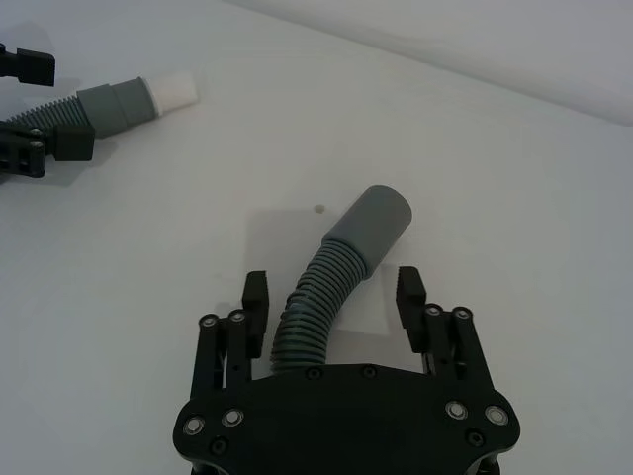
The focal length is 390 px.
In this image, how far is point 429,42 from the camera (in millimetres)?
357

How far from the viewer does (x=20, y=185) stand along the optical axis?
0.249 metres

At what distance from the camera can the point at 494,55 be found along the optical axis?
1.125 ft

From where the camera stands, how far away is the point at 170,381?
0.181 metres
